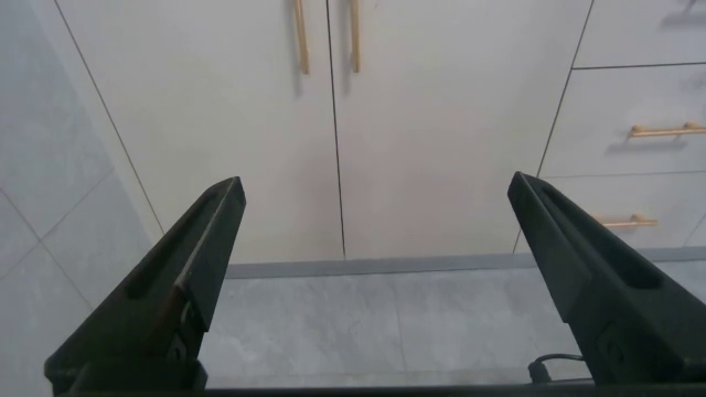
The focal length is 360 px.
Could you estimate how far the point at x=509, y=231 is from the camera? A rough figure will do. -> 0.82 m
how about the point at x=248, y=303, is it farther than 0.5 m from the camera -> yes
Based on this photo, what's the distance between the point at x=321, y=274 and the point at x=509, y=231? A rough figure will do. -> 0.48 m
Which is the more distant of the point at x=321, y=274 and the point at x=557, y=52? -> the point at x=321, y=274
